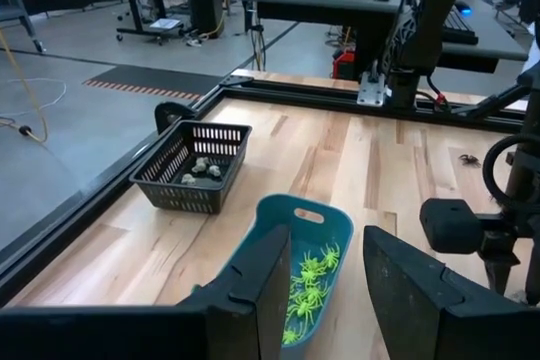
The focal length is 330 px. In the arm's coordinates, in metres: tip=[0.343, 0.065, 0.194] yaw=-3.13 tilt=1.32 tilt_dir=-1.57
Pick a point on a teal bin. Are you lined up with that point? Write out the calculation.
Teal bin: pixel (276, 215)
Going straight down, the gripper lands: below the image
Error right in the image ≈ -0.031 m
Error up in the image ≈ 0.191 m
Image right, in the arm's axes = (cos(yaw), sin(yaw)) = (cos(-3.13), sin(-3.13)) = (-1.000, -0.012)
Image up, in the arm's axes = (-sin(yaw), cos(yaw)) = (0.012, -1.000)
Move = error right × image right + error up × image up = -0.031 × (-1.000, -0.012) + 0.191 × (0.012, -1.000) = (0.033, -0.191) m
New position = tip + move = (0.343, 0.065) + (0.033, -0.191) = (0.376, -0.126) m
Length of the move = √(0.033² + (-0.191)²) = 0.194 m
Lined up (within 0.02 m)? 0.194 ≥ 0.02, so no
